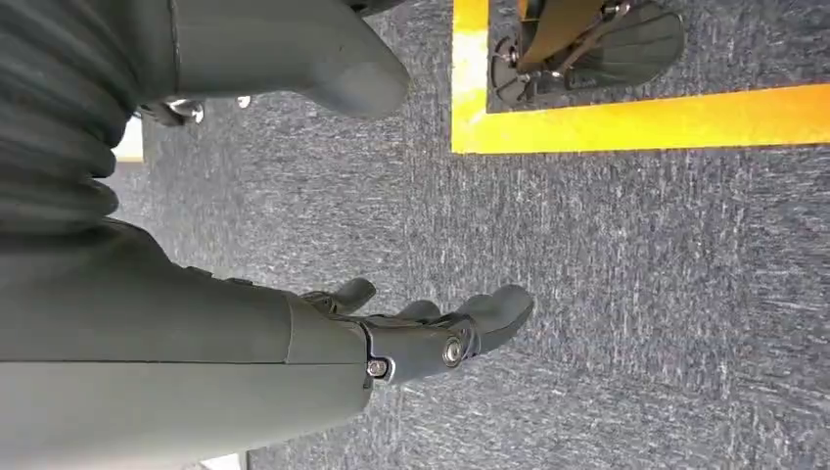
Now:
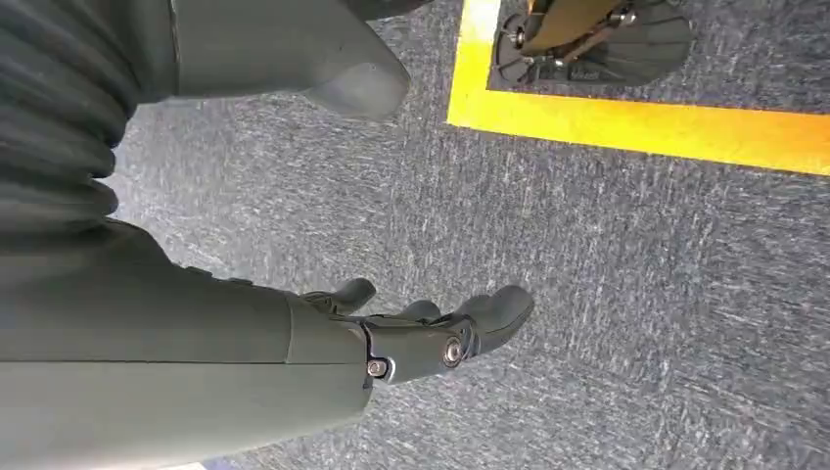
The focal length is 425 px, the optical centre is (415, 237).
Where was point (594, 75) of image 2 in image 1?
[592, 82]
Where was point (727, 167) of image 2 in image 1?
[747, 150]
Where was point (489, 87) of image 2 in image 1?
[489, 111]
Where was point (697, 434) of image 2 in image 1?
[775, 441]
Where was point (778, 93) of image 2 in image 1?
[784, 69]
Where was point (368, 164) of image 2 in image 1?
[378, 205]
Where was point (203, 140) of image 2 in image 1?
[213, 206]
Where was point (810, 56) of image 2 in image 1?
[809, 28]
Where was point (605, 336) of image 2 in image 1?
[651, 345]
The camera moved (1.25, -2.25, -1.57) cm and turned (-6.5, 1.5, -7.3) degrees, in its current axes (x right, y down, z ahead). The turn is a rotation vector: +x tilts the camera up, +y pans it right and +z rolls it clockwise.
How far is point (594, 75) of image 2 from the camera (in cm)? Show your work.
Match in image 1: (592, 82)
Lens distortion: small
Without the rotation = (592, 82) rotated by (6.5, -1.5, 7.3) degrees = (609, 52)
Disparity in y = 52 - 75 = -23 px
Pixels from centre = 52 - 237 = -185 px
Depth = (focal length * move down - pixels from centre * move ahead) / disparity = (425 * (-2.25) - (-185) * (-1.57)) / (-23) = (-956.25 - 290.45) / (-23) = -1246.7 / (-23) = 54.2 cm
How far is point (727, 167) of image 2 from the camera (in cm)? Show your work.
Match in image 1: (747, 150)
Lens distortion: small
Without the rotation = (747, 150) rotated by (6.5, -1.5, 7.3) degrees = (749, 144)
Disparity in y = 144 - 167 = -23 px
Pixels from centre = 144 - 237 = -93 px
Depth = (focal length * move down - pixels from centre * move ahead) / disparity = (425 * (-2.25) - (-93) * (-1.57)) / (-23) = (-956.25 - 146.01) / (-23) = -1102.26 / (-23) = 47.9 cm
